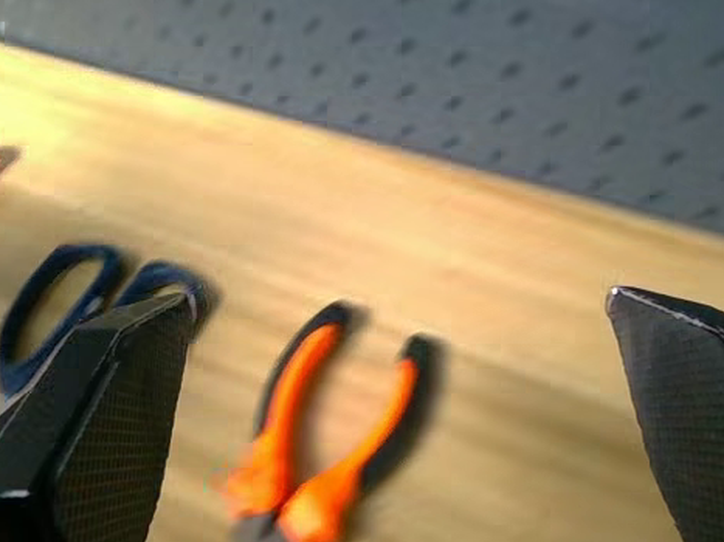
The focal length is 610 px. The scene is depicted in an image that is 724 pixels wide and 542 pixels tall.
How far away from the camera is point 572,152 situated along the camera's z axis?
275 mm

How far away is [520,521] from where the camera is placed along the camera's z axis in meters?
0.211

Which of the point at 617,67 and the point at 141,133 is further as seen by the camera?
the point at 141,133

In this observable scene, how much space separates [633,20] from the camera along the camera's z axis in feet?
0.716

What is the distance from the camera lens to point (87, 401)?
0.215 feet

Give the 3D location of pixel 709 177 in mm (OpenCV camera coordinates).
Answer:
(144, -39, 256)

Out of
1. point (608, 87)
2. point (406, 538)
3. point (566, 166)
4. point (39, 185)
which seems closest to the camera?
point (406, 538)

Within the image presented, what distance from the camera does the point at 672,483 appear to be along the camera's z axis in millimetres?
84

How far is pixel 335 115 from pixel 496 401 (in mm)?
169

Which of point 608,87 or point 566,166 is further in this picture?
point 566,166

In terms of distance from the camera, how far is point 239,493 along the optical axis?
0.208m

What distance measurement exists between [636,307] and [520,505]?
0.141m

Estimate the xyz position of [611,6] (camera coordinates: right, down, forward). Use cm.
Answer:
(8.9, -9.4, 21.8)

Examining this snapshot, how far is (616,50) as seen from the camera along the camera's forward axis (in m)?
0.230

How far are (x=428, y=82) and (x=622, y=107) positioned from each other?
0.083 m

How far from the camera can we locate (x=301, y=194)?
1.029 feet

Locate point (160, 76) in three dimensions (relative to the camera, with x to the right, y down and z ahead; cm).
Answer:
(-11.9, -11.5, 35.7)

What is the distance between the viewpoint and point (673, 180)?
264 mm

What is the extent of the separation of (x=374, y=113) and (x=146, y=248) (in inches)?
5.16

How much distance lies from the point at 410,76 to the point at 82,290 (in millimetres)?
181

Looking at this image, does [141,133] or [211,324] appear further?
[141,133]

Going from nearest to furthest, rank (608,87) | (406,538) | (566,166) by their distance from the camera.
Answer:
1. (406,538)
2. (608,87)
3. (566,166)

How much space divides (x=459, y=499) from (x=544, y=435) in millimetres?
40
